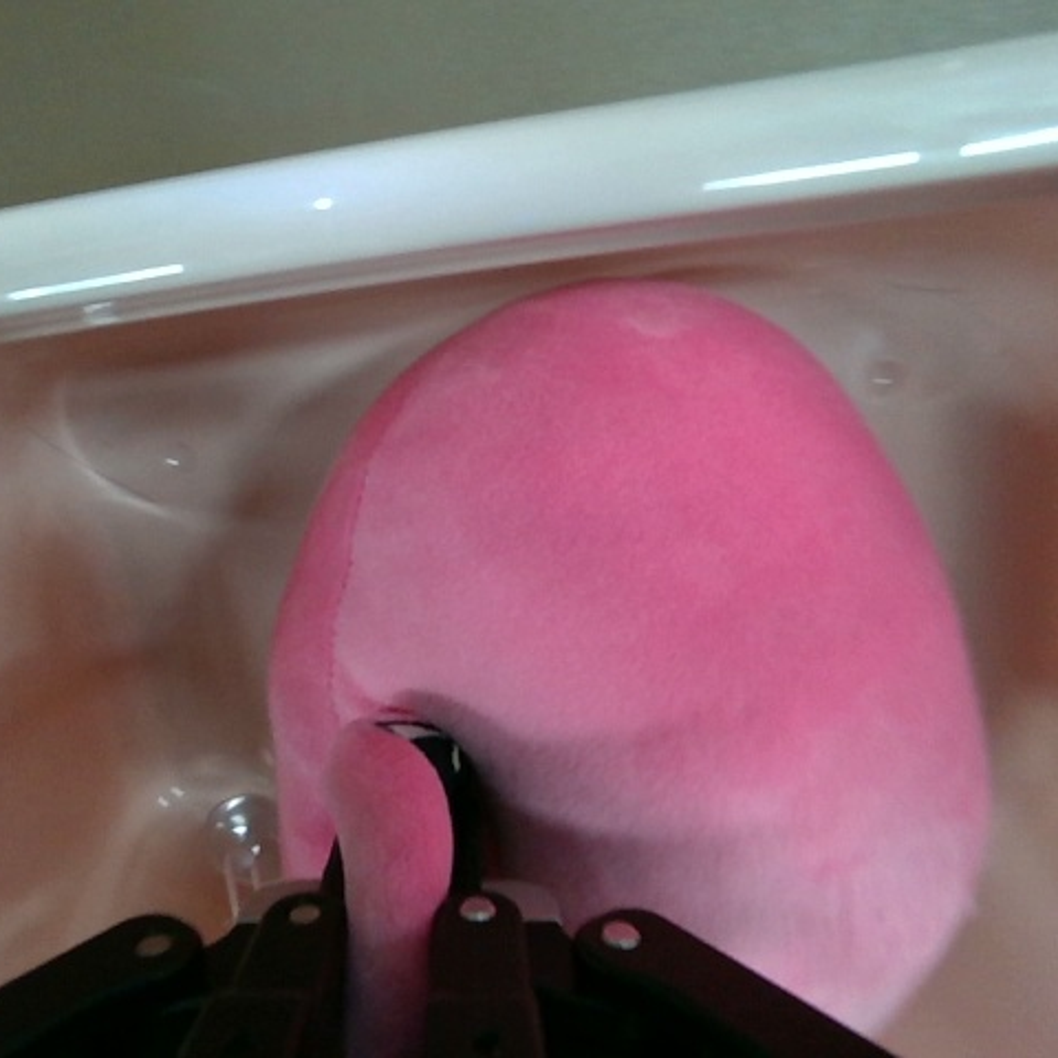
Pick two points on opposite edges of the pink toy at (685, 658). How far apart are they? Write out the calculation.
Physical span ≈ 13.7 cm
Opposite edges: (272, 678), (961, 645)
Span in the image = sqrt((961 - 272)^2 + (678 - 645)^2) = 690 px
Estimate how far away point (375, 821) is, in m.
0.12
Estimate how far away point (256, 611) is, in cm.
26.9
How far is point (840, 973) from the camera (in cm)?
14.7
